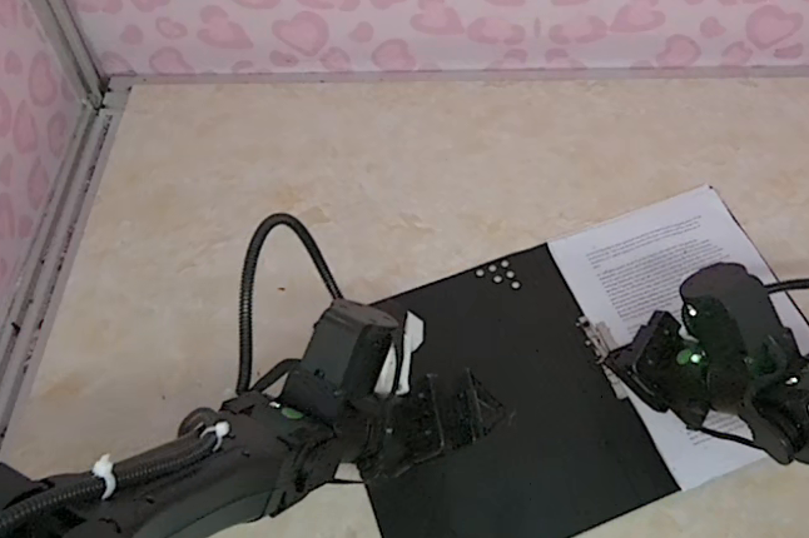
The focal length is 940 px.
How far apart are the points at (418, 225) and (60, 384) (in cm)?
41.0
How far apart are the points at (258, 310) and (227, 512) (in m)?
0.171
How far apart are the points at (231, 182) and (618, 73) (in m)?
0.517
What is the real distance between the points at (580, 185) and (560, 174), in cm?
2.8
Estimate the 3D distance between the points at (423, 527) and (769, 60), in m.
0.761
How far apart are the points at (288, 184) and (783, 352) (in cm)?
63.1
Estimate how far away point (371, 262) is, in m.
1.055
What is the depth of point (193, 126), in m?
1.191
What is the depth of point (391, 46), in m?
1.239
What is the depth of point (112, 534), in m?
0.461
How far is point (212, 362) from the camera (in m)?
0.991
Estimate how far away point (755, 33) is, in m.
1.233
